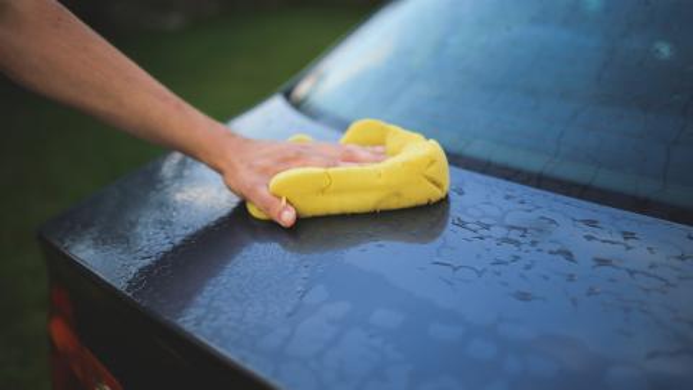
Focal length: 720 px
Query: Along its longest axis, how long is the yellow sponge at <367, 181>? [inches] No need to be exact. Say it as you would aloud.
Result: Eight inches
